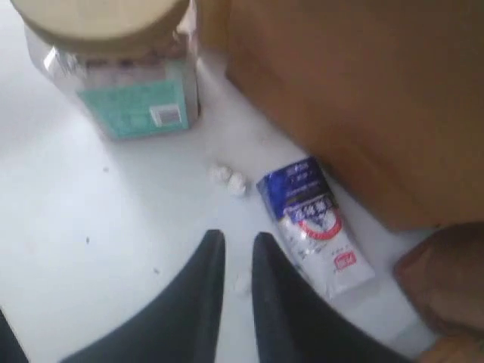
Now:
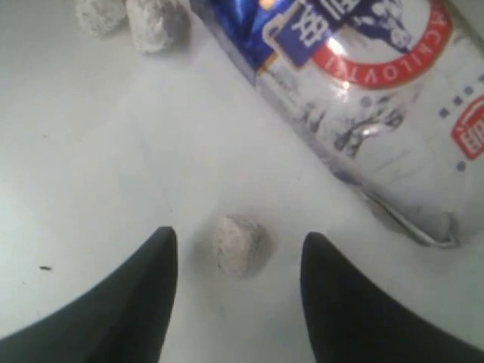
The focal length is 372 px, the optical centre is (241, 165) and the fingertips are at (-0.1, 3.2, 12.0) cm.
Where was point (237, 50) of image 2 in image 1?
[272, 211]
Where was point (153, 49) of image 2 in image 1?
[237, 195]
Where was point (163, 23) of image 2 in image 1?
[245, 188]
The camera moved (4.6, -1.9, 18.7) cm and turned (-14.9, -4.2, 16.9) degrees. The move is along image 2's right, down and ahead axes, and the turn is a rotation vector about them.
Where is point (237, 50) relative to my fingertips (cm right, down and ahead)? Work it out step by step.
Match in image 1: (272, 211)
Lens distortion: small
Without the rotation = (272, 211) rotated by (14.9, 4.2, -16.9) degrees = (298, 100)
Disparity in x = 298 - 237 = 61 px
Pixels from centre = 298 - 241 = 57 px
Depth = (focal length * move right - pixels from centre * move ahead) / disparity = (372 * 4.6 - 57 * 18.7) / 61 = (1711.2 - 1065.9) / 61 = 645.3 / 61 = 10.6 cm
Right of the camera = (x - centre x) * depth / focal length = (237 - 241) * 10.6 / 372 = -0.1 cm
Down from the camera = (y - centre y) * depth / focal length = (50 - 165) * 10.6 / 372 = -3.3 cm
From the fingertips = (right, down, depth) - fingertips = (-0.1, -3.3, 10.6) - (-0.1, 3.2, 12.0) = (0.0, -6.5, -1.4) cm
Between the fingers? no
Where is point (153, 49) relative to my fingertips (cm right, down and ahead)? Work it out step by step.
Match in image 1: (237, 195)
Lens distortion: small
Without the rotation = (237, 195) rotated by (14.9, 4.2, -16.9) degrees = (259, 95)
Disparity in x = 259 - 153 = 106 px
Pixels from centre = 259 - 241 = 18 px
Depth = (focal length * move right - pixels from centre * move ahead) / disparity = (372 * 4.6 - 18 * 18.7) / 106 = (1711.2 - 336.6) / 106 = 1374.6 / 106 = 13.0 cm
Right of the camera = (x - centre x) * depth / focal length = (153 - 241) * 13.0 / 372 = -3.1 cm
Down from the camera = (y - centre y) * depth / focal length = (49 - 165) * 13.0 / 372 = -4.1 cm
From the fingertips = (right, down, depth) - fingertips = (-3.1, -4.1, 13.0) - (-0.1, 3.2, 12.0) = (-3.0, -7.3, 1.0) cm
Between the fingers? no
